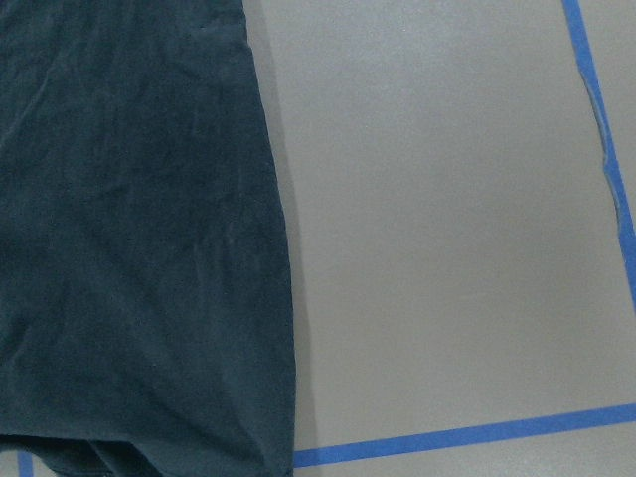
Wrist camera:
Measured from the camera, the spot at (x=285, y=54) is 30.5 cm away.
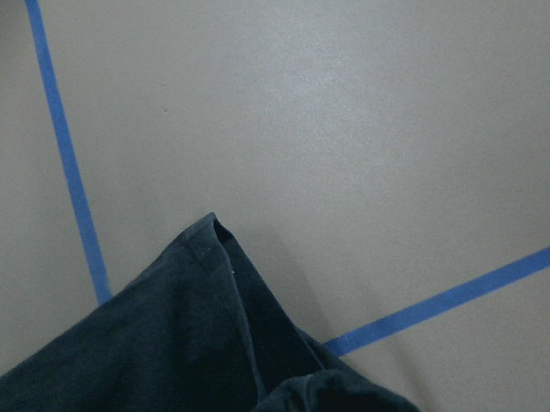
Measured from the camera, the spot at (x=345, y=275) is 23.5 cm away.
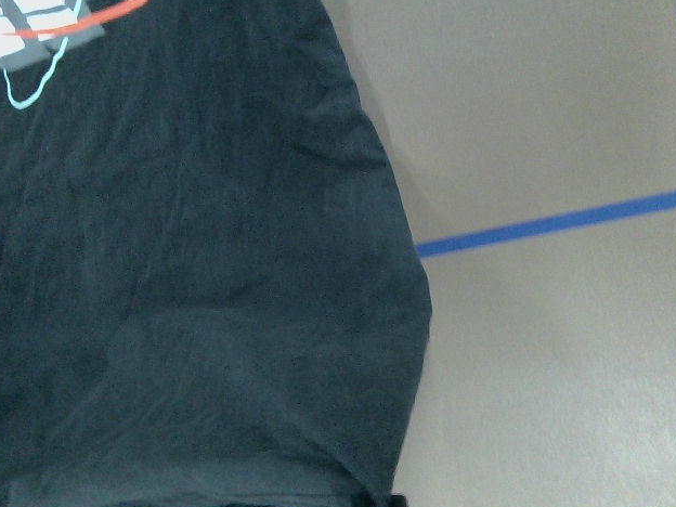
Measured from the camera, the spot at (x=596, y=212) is 30.2 cm away.
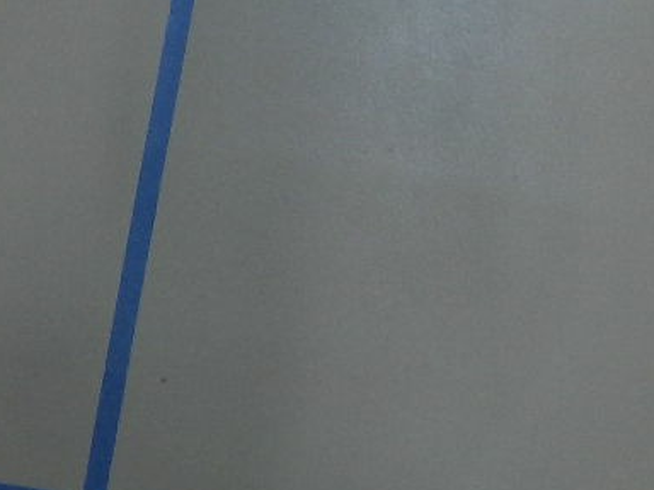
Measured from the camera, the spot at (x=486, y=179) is 34.4 cm away.
